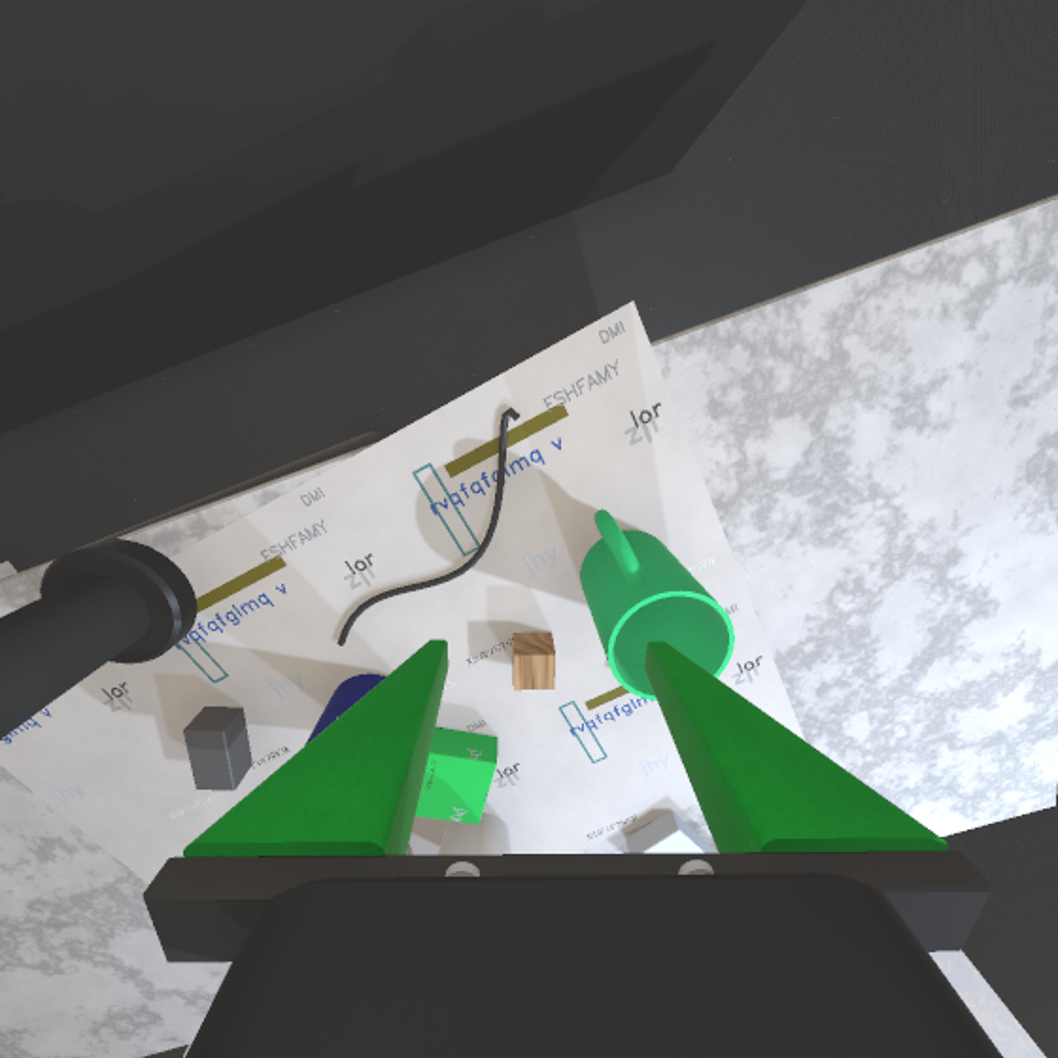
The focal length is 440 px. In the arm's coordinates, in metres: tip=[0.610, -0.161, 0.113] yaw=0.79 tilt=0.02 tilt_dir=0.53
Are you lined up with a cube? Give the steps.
Cube: at (533, 662)
Where the gripper would land: (524, 495)
Offset right in the image: about 0.007 m
Offset up in the image: about -0.115 m
Image right, in the arm's axes = (cos(yaw), sin(yaw)) = (cos(0.79), sin(0.79)) = (0.704, 0.710)
Image up, in the arm's axes = (-sin(yaw), cos(yaw)) = (-0.710, 0.704)
Move = offset right * image right + offset up * image up = 0.007 * (0.704, 0.710) + (-0.115) * (-0.710, 0.704) = (0.087, -0.076) m
New position = tip + move = (0.610, -0.161) + (0.087, -0.076) = (0.697, -0.237) m
Distance to move = sqrt(0.087^2 + (-0.076)^2) = 0.116 m
Lined up (within 0.02 m)? 0.116 >= 0.02, so no
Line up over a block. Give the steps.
Block: at (218, 747)
Where the gripper would land: (524, 495)
Offset right in the image: about -0.231 m
Offset up in the image: about -0.191 m
Image right, in the arm's axes = (cos(yaw), sin(yaw)) = (cos(0.79), sin(0.79)) = (0.704, 0.710)
Image up, in the arm's axes = (-sin(yaw), cos(yaw)) = (-0.710, 0.704)
Move = offset right * image right + offset up * image up = -0.231 * (0.704, 0.710) + (-0.191) * (-0.710, 0.704) = (-0.027, -0.298) m
New position = tip + move = (0.610, -0.161) + (-0.027, -0.298) = (0.583, -0.459) m
Distance to move = sqrt((-0.027)^2 + (-0.298)^2) = 0.299 m
Already lined up (within 0.02 m)? 0.299 >= 0.02, so no
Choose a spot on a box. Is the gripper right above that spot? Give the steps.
Box: at (458, 775)
Where the gripper would land: (524, 495)
Offset right in the image: about -0.051 m
Offset up in the image: about -0.223 m
Image right, in the arm's axes = (cos(yaw), sin(yaw)) = (cos(0.79), sin(0.79)) = (0.704, 0.710)
Image up, in the arm's axes = (-sin(yaw), cos(yaw)) = (-0.710, 0.704)
Move = offset right * image right + offset up * image up = -0.051 * (0.704, 0.710) + (-0.223) * (-0.710, 0.704) = (0.122, -0.193) m
New position = tip + move = (0.610, -0.161) + (0.122, -0.193) = (0.732, -0.354) m
Distance to move = sqrt(0.122^2 + (-0.193)^2) = 0.228 m
Lined up (within 0.02 m)? 0.228 >= 0.02, so no
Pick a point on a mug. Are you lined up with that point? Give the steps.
Mug: at (656, 618)
Where the gripper would land: (524, 495)
Offset right in the image: about 0.096 m
Offset up in the image: about -0.086 m
Image right, in the arm's axes = (cos(yaw), sin(yaw)) = (cos(0.79), sin(0.79)) = (0.704, 0.710)
Image up, in the arm's axes = (-sin(yaw), cos(yaw)) = (-0.710, 0.704)
Move = offset right * image right + offset up * image up = 0.096 * (0.704, 0.710) + (-0.086) * (-0.710, 0.704) = (0.129, 0.008) m
New position = tip + move = (0.610, -0.161) + (0.129, 0.008) = (0.739, -0.153) m
Distance to move = sqrt(0.129^2 + 0.008^2) = 0.129 m
Lined up (within 0.02 m)? 0.129 >= 0.02, so no
